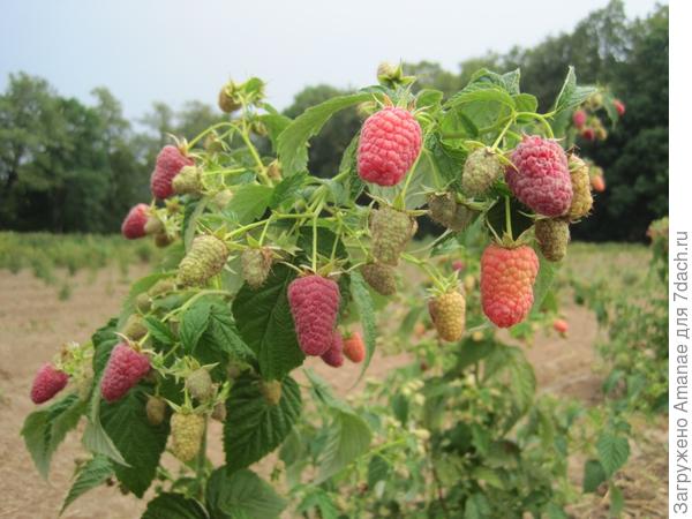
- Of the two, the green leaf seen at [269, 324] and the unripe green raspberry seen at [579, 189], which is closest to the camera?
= unripe green raspberry
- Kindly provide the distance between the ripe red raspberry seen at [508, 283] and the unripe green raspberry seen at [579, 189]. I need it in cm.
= 4.6
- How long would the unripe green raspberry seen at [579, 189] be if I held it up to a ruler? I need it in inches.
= 0.9
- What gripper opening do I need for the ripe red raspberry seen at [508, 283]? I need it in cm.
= 2.0
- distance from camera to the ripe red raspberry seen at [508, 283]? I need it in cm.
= 41.5
